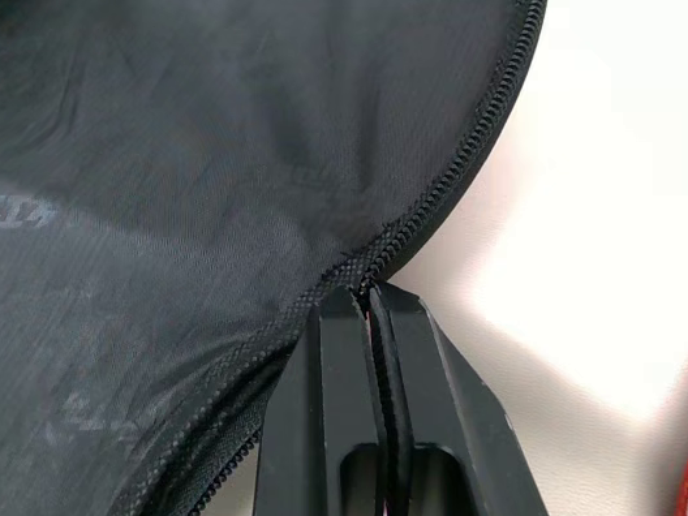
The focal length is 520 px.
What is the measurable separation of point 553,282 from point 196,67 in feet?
0.375

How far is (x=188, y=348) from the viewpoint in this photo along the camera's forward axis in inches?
4.13

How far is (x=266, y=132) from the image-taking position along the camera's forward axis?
12.8cm

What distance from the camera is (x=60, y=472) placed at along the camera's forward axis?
102 millimetres

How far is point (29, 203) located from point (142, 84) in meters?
0.048

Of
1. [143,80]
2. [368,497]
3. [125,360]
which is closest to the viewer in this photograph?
[368,497]

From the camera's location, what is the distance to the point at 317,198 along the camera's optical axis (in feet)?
0.381

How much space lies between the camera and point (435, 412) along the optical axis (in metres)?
0.065

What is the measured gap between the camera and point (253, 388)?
0.090 m

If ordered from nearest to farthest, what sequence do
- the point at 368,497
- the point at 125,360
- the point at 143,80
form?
the point at 368,497 → the point at 125,360 → the point at 143,80

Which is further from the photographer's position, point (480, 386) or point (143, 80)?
point (143, 80)

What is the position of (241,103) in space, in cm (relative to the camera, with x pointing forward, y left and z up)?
(13.5, 2.7, 4.1)

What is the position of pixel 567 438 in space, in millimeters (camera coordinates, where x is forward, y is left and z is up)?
(117, -50, -40)

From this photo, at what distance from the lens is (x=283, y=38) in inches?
5.47

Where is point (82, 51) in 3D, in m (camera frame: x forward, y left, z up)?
(0.165, 0.087, 0.069)

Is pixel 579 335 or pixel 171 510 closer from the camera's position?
pixel 171 510

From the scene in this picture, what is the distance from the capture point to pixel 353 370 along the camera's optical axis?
0.233 ft

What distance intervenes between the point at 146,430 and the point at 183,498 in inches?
0.72

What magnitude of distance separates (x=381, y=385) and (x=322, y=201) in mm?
53

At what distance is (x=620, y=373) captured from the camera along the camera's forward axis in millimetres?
125

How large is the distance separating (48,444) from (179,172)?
7.0cm

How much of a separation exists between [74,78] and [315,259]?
0.368ft
